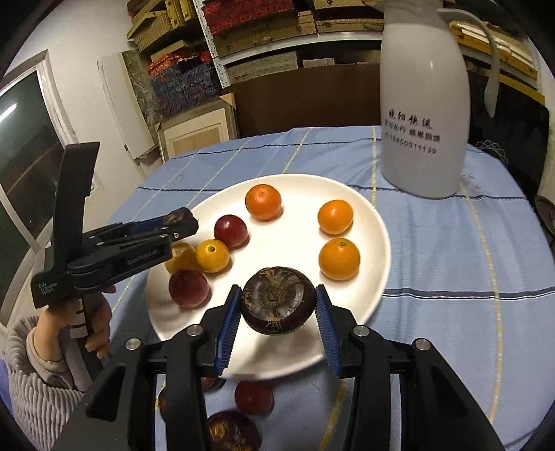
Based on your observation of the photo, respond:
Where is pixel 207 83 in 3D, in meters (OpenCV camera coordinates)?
(-0.430, -0.927, 0.995)

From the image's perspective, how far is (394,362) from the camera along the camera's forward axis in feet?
0.201

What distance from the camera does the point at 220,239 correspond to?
232 mm

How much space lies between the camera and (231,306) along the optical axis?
9.8cm

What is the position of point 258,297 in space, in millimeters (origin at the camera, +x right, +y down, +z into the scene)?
(-11, 32, 110)

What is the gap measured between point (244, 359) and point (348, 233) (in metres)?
0.161

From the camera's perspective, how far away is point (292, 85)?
84.6cm

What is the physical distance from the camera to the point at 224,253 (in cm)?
21.5

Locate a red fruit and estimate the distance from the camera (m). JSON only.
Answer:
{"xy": [253, 396], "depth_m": 0.120}

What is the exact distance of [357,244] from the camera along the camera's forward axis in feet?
0.678

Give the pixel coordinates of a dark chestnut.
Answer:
[232, 430]

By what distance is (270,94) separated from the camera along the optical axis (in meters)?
0.903

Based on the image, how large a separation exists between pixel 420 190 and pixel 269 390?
290 millimetres

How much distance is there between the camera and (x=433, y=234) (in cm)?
20.2

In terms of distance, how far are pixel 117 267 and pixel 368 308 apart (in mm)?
172

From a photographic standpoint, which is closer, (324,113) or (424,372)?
(424,372)

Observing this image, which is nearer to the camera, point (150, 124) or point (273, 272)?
point (273, 272)

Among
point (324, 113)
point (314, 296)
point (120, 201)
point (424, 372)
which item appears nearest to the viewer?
point (424, 372)

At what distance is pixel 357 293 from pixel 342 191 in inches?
5.02
